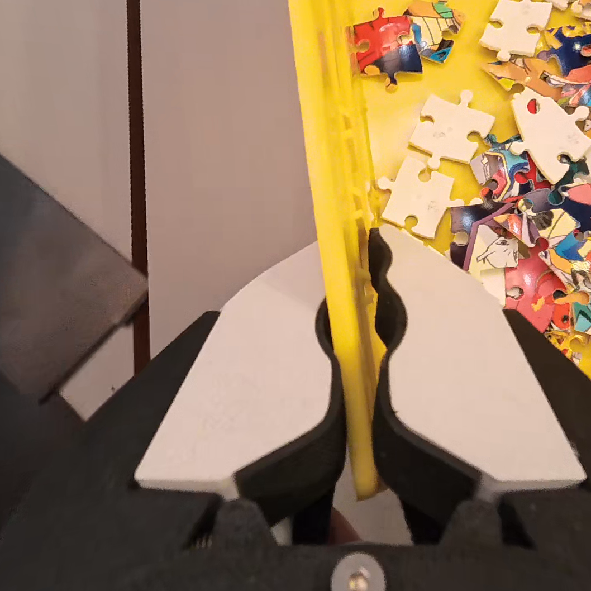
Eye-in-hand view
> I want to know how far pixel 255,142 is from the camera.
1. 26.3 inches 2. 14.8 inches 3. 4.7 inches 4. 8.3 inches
4. 8.3 inches
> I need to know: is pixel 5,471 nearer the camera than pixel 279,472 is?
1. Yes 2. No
2. No
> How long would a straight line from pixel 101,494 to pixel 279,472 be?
0.9 inches
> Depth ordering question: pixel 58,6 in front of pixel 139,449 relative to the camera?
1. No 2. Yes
1. No
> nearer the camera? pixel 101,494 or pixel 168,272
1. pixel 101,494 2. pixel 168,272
1. pixel 101,494
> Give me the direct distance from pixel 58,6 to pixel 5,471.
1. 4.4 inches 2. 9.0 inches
2. 9.0 inches
